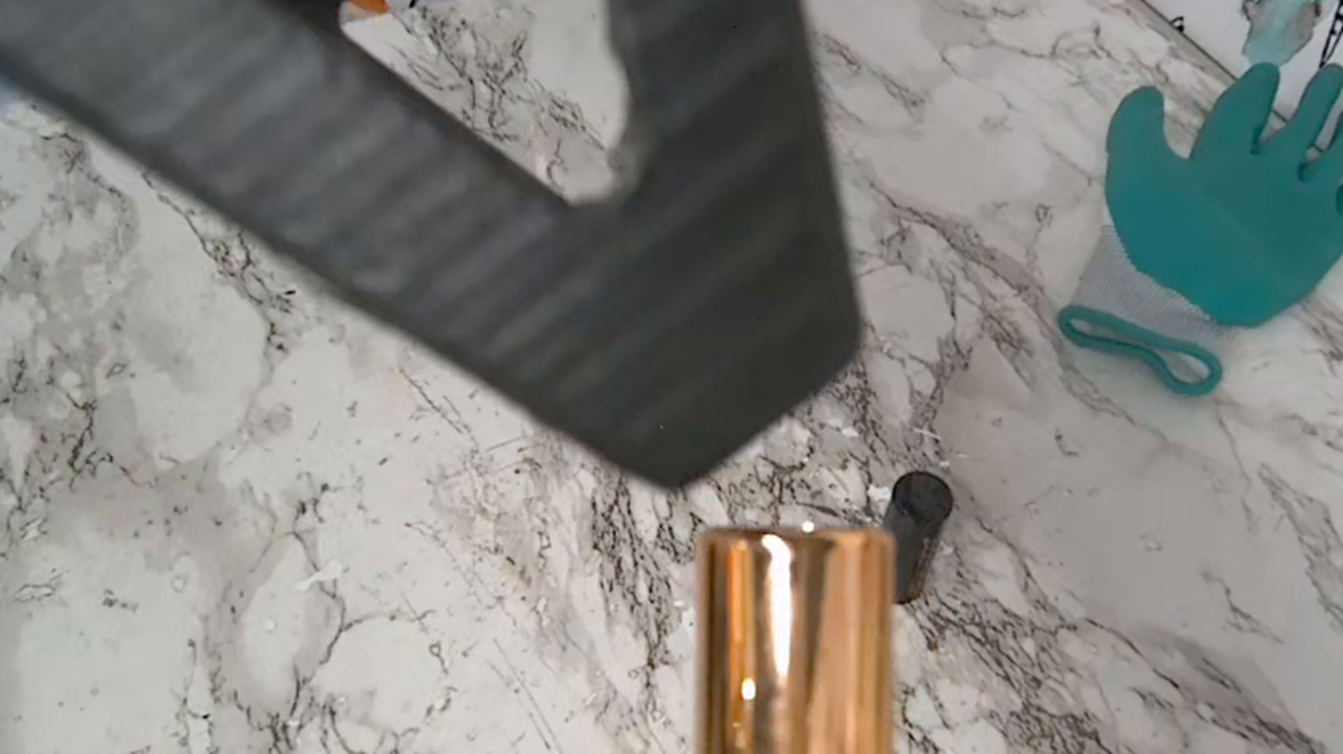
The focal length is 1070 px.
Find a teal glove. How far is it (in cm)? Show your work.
Position in the image: (1228, 230)
Edges: (1112, 123), (1305, 294)
Span in the image = sqrt((1305 - 1112)**2 + (294 - 123)**2) = 258 px
Physical span ~ 11.6 cm
Depth = focal length * physical span / span in the image = 1070 * 11.6 / 258 = 48.1 cm
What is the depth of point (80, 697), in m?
0.321
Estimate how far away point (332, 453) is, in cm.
37.9
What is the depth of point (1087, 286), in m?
0.464
